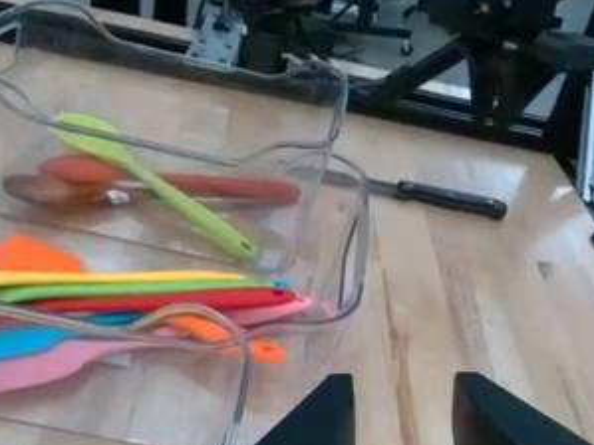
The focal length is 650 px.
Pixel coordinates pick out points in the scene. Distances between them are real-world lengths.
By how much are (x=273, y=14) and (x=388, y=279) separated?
37.7 cm

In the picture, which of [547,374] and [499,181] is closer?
[547,374]

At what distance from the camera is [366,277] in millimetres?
478

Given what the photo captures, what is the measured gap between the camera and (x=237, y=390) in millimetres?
357

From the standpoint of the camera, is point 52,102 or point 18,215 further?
point 52,102

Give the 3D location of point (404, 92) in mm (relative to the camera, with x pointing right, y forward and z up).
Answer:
(123, 742, 147)

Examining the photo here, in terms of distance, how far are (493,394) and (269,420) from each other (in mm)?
268

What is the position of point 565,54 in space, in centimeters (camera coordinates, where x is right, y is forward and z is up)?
(20.2, 48.3, 12.6)

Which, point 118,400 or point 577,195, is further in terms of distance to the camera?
point 577,195

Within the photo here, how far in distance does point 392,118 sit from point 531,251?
0.881 ft

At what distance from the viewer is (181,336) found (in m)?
0.370

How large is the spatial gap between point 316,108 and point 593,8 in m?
0.318

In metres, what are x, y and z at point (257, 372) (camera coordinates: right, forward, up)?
(-0.023, 0.370, -0.087)

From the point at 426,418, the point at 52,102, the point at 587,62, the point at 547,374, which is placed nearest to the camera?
the point at 426,418

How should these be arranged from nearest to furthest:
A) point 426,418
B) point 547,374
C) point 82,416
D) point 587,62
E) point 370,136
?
1. point 82,416
2. point 426,418
3. point 547,374
4. point 587,62
5. point 370,136

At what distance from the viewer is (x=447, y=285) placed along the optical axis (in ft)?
1.607

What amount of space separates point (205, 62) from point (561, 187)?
0.407 meters

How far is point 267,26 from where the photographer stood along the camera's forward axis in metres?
0.739

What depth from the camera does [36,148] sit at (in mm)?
484

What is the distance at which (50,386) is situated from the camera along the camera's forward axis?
337mm

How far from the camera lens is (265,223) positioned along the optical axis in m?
0.509

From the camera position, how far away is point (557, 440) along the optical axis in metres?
0.074

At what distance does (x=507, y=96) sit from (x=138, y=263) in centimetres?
33.0
